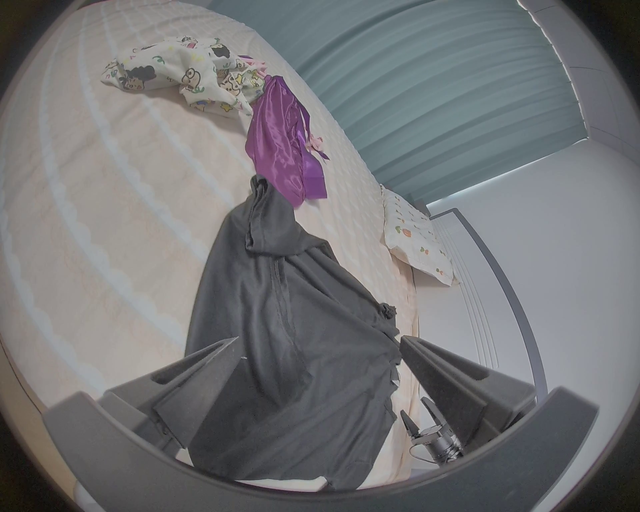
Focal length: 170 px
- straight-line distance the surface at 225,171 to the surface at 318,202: 0.209 meters
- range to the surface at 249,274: 0.189 meters
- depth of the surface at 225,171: 0.211 meters
